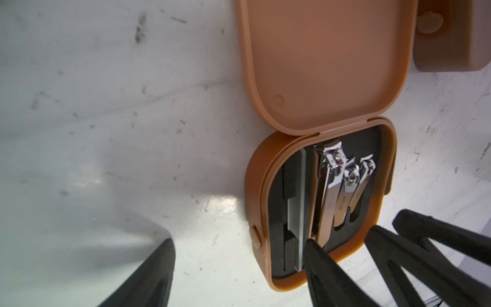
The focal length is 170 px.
[INFO] lateral move to align with the lid seen at x=326, y=52 (metres; use signs: + is right): 0.04
[INFO] the lid seen at x=326, y=52 depth along approach from fingertips (metres): 0.04
[INFO] hand-cam up/down offset from the gripper axis to the lid seen at x=326, y=52 (metres; use signs: + is up): 0.09
